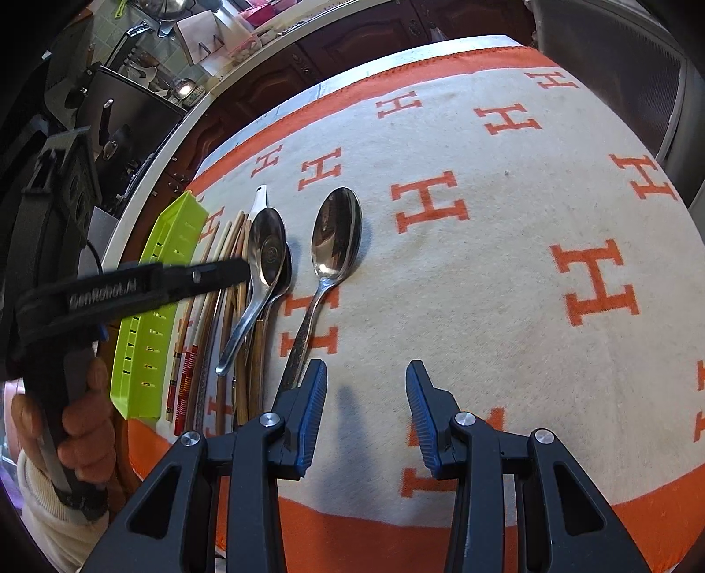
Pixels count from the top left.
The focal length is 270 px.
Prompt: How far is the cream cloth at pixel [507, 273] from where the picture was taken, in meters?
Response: 0.128 meters.

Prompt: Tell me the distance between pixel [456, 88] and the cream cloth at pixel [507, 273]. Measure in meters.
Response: 0.215 meters.

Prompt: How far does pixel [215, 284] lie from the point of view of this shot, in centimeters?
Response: 14.3 centimeters.

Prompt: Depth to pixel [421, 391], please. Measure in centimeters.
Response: 9.9 centimeters.

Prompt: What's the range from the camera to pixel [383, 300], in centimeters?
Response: 15.5 centimeters.

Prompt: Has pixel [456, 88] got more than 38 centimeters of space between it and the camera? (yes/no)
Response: No.

